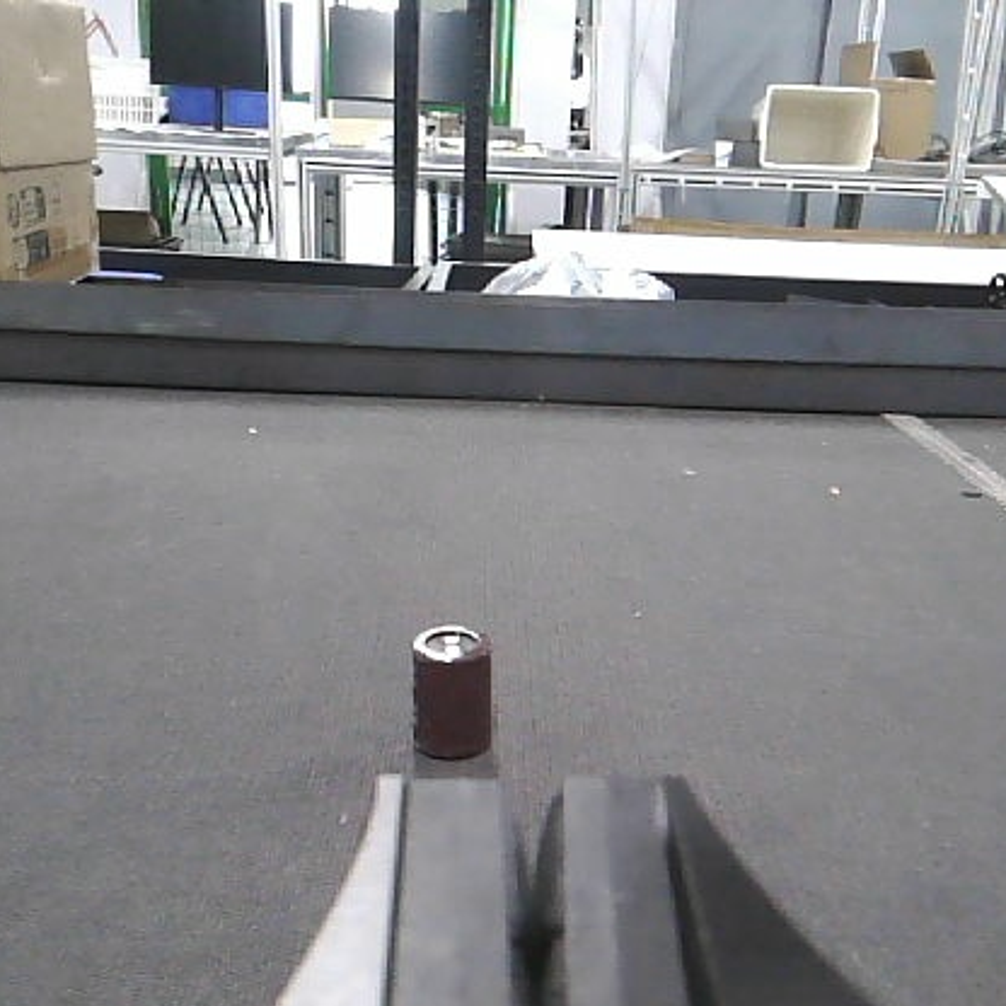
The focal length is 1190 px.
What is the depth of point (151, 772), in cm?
42.3
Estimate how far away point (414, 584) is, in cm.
59.0
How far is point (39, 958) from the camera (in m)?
0.333
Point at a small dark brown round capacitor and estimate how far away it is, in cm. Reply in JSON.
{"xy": [455, 692], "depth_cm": 42.5}
